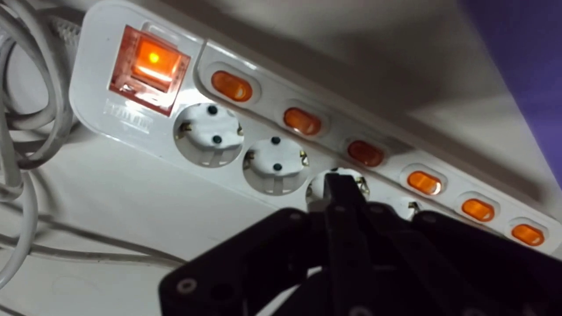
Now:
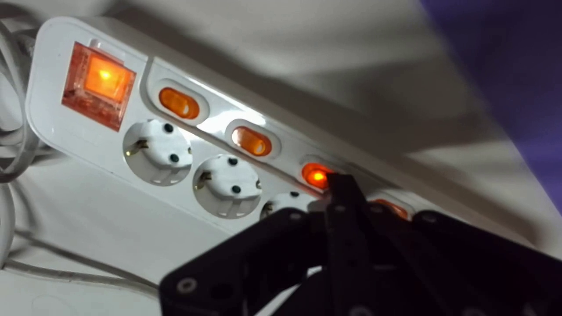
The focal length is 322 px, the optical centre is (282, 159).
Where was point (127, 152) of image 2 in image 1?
[176, 136]
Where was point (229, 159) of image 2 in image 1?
[272, 139]
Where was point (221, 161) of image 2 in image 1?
[264, 141]
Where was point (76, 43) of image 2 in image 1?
[127, 26]
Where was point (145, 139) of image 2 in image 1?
[188, 122]
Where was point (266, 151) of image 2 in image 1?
[315, 130]
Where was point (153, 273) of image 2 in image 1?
[185, 249]
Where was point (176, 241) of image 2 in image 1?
[208, 218]
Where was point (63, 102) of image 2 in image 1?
[111, 88]
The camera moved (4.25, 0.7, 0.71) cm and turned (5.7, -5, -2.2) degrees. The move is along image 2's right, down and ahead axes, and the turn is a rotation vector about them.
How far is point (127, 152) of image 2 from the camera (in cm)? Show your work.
In image 1: (176, 136)
Lens distortion: small
Corrected for the turn = (176, 136) rotated by (-5.7, 5, 2.2) degrees = (207, 165)
Parallax in x = 207 - 127 = 80 px
Pixels from centre = 207 - 282 = -75 px
Depth = (focal length * move right - pixels from centre * move ahead) / parallax = (322 * 4.25 - (-75) * 0.71) / 80 = (1368.5 - (-53.25)) / 80 = 1421.75 / 80 = 17.8 cm
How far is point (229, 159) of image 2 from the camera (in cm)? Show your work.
In image 1: (272, 139)
Lens distortion: small
Corrected for the turn = (272, 139) rotated by (-5.7, 5, 2.2) degrees = (300, 171)
Parallax in x = 300 - 229 = 71 px
Pixels from centre = 300 - 282 = 18 px
Depth = (focal length * move right - pixels from centre * move ahead) / parallax = (322 * 4.25 - 18 * 0.71) / 71 = (1368.5 - 12.78) / 71 = 1355.72 / 71 = 19.1 cm
